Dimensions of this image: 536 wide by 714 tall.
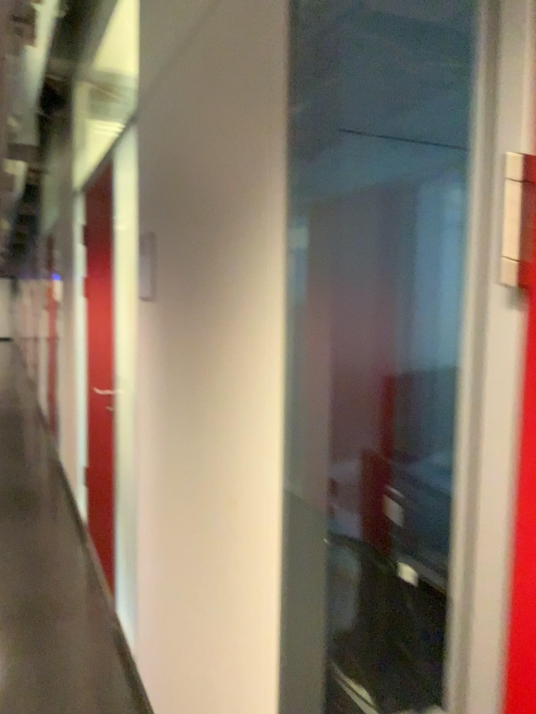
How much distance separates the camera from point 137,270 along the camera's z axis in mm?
2451

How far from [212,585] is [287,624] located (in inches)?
17.2

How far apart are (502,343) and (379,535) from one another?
637 mm

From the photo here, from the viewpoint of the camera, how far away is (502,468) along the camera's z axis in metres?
0.60

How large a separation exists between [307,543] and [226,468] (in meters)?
0.35

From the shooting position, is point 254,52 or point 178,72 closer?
point 254,52

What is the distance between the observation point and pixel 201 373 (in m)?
1.58

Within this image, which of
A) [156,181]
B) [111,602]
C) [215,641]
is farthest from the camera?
[111,602]

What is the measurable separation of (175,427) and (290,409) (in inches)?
32.6

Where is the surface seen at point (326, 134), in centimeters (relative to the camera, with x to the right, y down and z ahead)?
(10, -37, 103)

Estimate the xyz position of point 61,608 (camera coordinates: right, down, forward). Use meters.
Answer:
(-1.00, 1.26, 2.93)

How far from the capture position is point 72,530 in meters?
3.92

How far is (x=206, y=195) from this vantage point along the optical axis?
1.53 metres

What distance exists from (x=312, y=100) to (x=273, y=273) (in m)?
0.30

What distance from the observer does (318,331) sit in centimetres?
104

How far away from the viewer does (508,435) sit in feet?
1.94

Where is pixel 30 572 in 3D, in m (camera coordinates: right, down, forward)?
(-1.31, 1.23, 3.32)

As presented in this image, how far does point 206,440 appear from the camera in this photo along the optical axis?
1.53 metres

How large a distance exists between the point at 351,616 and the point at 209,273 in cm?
85

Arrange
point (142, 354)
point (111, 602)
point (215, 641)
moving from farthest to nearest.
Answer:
point (111, 602)
point (142, 354)
point (215, 641)

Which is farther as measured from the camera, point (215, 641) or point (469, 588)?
point (215, 641)

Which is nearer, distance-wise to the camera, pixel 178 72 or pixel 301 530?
pixel 301 530

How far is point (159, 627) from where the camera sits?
206cm
